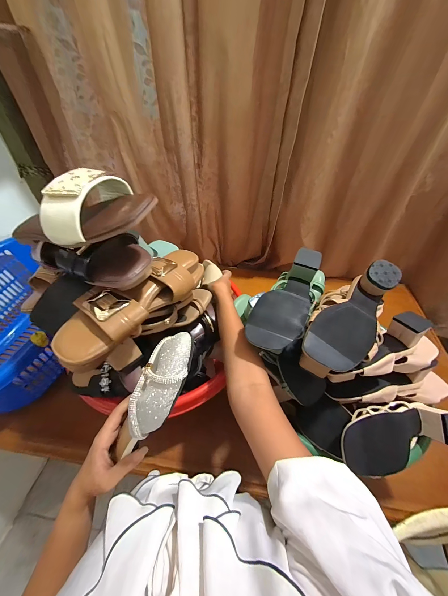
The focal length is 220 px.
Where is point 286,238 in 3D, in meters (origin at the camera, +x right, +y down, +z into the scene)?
(0.243, -0.232, 0.855)

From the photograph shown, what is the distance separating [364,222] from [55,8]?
1.002 meters

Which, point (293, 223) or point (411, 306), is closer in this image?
point (293, 223)

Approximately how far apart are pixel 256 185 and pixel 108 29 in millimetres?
494

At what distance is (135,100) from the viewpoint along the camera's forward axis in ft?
1.939

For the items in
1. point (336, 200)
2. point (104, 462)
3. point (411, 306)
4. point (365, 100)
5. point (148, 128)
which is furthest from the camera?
point (411, 306)

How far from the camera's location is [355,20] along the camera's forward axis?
1.360ft

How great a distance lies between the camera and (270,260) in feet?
3.315

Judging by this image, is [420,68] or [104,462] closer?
[104,462]

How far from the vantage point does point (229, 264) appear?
1.095 m

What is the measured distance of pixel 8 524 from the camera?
1017 millimetres

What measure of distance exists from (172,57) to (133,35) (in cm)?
12.3

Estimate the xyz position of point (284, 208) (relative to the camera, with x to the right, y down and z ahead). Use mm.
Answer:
(206, -301, 741)

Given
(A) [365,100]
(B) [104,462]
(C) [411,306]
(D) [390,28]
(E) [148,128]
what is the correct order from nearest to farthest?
1. (B) [104,462]
2. (D) [390,28]
3. (A) [365,100]
4. (E) [148,128]
5. (C) [411,306]

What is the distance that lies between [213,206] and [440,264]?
2.896 ft

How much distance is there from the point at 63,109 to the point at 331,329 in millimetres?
917

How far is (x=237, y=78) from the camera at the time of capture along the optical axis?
1.706 feet

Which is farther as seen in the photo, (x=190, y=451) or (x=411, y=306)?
(x=411, y=306)

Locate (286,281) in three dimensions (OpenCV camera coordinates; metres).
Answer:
(0.125, -0.033, 0.442)

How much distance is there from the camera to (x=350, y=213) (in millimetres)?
736

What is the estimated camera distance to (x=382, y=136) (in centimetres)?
56.4

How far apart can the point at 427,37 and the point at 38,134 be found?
3.492ft

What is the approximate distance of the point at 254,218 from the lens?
819 millimetres
